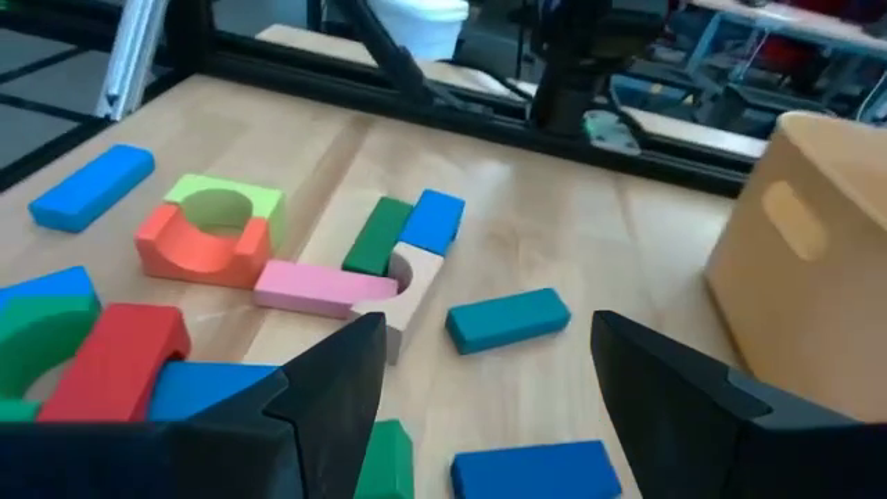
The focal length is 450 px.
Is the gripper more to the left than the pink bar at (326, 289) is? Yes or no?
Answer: No
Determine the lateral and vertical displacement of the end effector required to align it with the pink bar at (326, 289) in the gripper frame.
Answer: To center the pink bar at (326, 289) on the tool axis, the gripper moves 77 millimeters to the left and 51 millimeters down.
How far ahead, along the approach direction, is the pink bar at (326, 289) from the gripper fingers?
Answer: Something like 127 millimeters.
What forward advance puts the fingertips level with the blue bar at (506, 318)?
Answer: Something like 131 millimeters.
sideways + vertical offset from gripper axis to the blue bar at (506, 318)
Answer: Go 23 millimeters to the right and 71 millimeters down.
